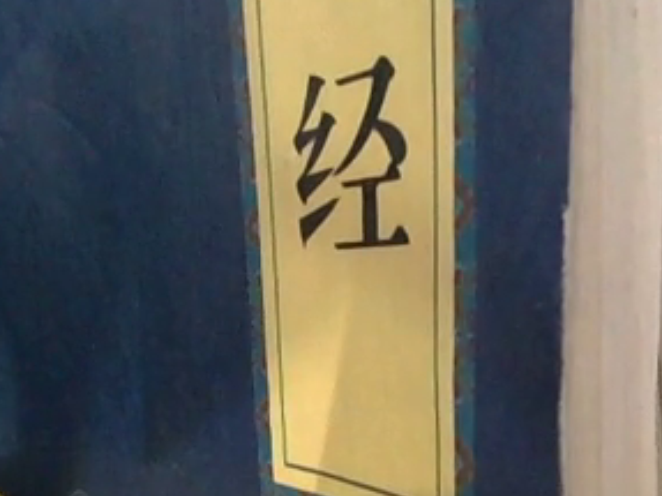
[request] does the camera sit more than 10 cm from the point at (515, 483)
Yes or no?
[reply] no
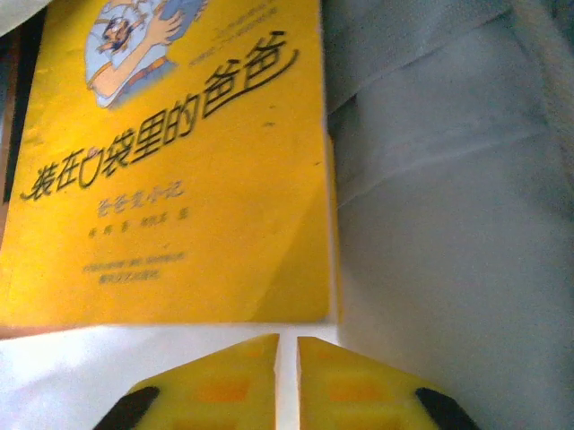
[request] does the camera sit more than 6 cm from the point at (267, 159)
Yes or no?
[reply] yes
